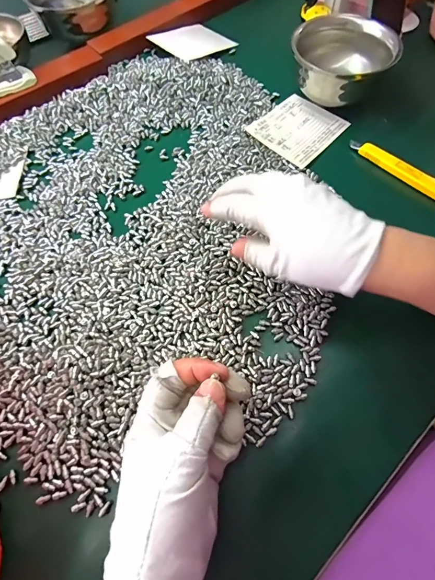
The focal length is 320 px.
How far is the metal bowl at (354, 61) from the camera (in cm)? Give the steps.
Edge pixels: (292, 50), (403, 50)
Actual size ≈ 14.0 cm
Size in the image = 403 − 292 = 111 px
Depth = focal length × actual size / size in the image = 320 × 14.0 / 111 = 40.4 cm
